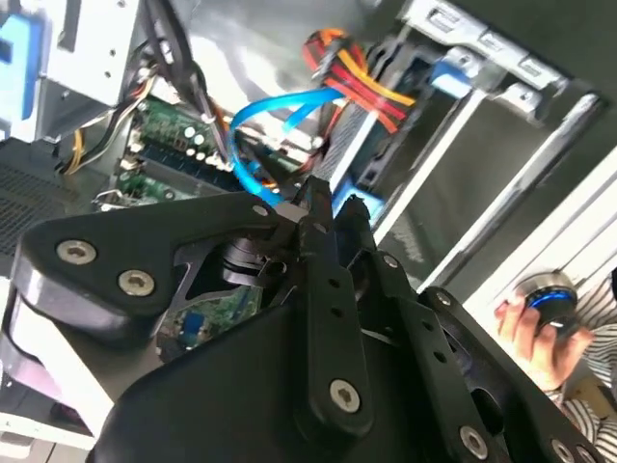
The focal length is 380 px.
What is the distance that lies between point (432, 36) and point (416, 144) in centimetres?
5.5

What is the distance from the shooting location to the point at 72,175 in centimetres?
34.6

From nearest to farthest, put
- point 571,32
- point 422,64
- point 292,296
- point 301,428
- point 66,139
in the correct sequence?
1. point 301,428
2. point 292,296
3. point 571,32
4. point 422,64
5. point 66,139

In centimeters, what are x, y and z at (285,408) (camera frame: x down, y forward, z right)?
(3.0, 6.4, -0.4)

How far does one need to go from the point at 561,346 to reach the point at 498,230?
331 millimetres

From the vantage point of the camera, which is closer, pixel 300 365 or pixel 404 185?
pixel 300 365

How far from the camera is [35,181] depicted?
0.318 meters

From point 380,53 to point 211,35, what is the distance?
0.151 meters

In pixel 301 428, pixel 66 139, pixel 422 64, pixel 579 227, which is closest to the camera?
pixel 301 428

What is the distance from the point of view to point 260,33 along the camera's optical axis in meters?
0.307

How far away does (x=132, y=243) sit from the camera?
3.08 inches

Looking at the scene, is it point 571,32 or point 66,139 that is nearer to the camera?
point 571,32

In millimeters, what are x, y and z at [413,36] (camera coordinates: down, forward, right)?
(-99, 194, 54)

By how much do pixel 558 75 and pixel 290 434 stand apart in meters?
0.183

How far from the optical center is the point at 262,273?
111mm

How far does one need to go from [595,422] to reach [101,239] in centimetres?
80.8

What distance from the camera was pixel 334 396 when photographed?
0.062m

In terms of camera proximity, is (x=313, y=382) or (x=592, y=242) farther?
(x=592, y=242)

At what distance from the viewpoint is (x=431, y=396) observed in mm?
72

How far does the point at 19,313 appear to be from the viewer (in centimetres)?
7.0

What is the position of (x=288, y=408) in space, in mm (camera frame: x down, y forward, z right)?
(30, 64, -3)

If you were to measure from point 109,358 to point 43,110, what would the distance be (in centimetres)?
17.4

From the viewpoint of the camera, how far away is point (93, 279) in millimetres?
66
